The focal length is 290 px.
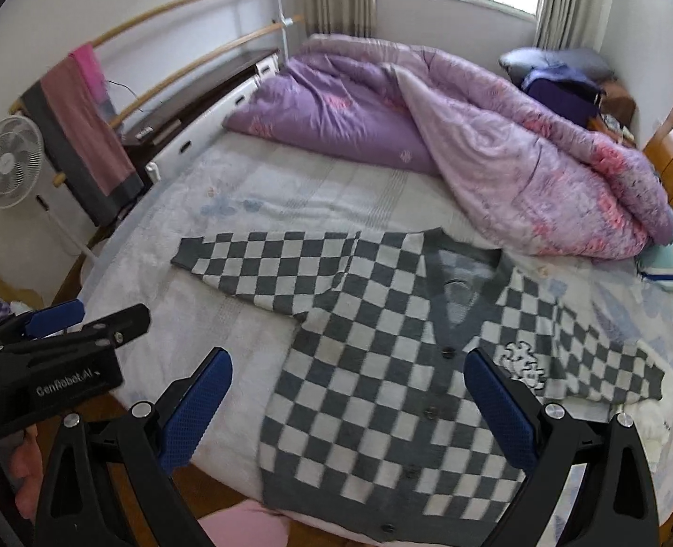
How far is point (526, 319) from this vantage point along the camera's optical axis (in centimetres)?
52.5

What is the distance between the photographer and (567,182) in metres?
0.562

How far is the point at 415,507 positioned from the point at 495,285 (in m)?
0.479

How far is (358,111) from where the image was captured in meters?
0.808

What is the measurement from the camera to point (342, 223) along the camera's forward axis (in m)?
0.684

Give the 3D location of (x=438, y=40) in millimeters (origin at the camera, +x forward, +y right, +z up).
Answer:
(1980, 958, 2237)

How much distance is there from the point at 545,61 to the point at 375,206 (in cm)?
201.0

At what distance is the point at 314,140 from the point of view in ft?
2.639

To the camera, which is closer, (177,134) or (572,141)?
(572,141)

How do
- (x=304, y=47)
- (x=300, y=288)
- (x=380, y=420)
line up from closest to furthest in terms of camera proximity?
(x=380, y=420) → (x=300, y=288) → (x=304, y=47)

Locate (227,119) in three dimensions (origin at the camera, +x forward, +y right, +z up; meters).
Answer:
(0.899, -0.403, 0.560)

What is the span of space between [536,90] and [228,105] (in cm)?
205.8

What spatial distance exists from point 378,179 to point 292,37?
2684mm

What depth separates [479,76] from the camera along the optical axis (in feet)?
2.662

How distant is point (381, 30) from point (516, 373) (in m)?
3.094

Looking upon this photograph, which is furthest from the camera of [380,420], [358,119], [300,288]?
[358,119]

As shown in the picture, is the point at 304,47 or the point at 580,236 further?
the point at 304,47

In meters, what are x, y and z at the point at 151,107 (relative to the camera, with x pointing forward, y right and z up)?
(1.367, -1.216, 1.067)

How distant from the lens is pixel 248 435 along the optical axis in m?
0.448

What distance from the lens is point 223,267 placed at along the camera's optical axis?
63.0 cm

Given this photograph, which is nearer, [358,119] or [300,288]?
[300,288]

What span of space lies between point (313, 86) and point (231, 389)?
994 millimetres

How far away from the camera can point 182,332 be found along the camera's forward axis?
55.6cm
